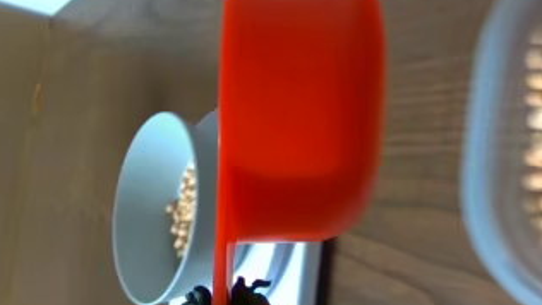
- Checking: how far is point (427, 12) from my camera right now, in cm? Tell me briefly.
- Roughly 30.4 centimetres from the viewpoint.
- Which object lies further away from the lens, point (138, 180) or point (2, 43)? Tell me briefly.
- Point (2, 43) is farther.
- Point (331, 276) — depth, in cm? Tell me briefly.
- I'd estimate 33.1 centimetres.
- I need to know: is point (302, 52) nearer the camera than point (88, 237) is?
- Yes.
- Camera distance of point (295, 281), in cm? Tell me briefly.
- It's about 32.1 centimetres away.
